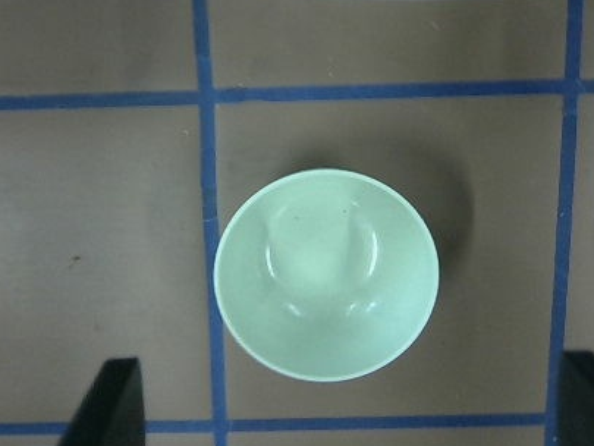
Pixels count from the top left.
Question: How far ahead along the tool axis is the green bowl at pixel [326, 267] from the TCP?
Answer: 29.6 centimetres.

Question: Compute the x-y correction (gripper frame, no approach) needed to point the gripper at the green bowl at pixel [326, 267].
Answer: Right: 0.8 centimetres; down: 7.2 centimetres.

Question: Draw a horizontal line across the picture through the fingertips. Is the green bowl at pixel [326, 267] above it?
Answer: Yes.

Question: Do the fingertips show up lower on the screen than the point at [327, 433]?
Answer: No.

